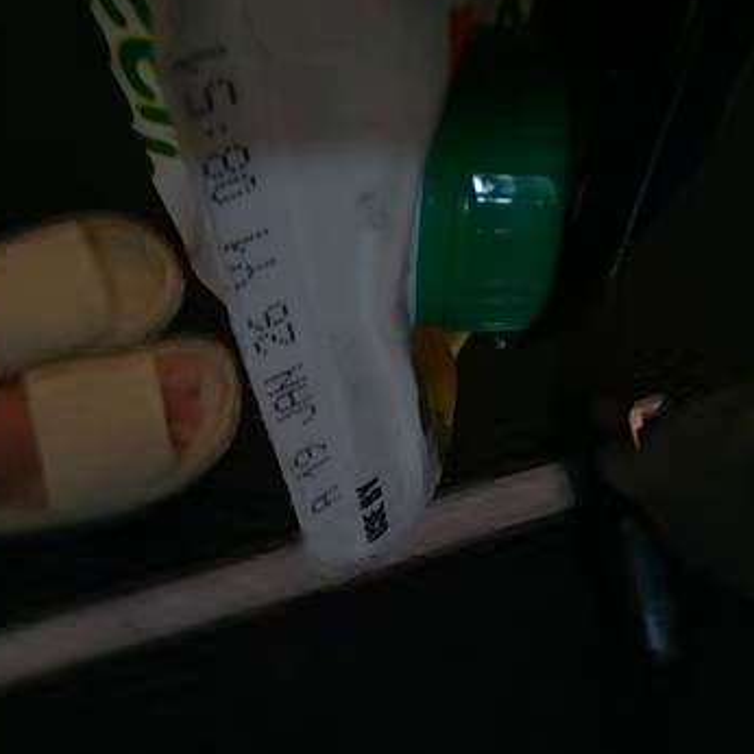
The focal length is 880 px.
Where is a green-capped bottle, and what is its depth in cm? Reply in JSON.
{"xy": [493, 203], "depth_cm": 7.6}
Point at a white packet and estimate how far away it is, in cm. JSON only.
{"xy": [280, 234], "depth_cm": 7.0}
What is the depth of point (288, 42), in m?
0.064
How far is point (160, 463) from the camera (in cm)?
50.3
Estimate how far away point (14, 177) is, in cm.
54.4
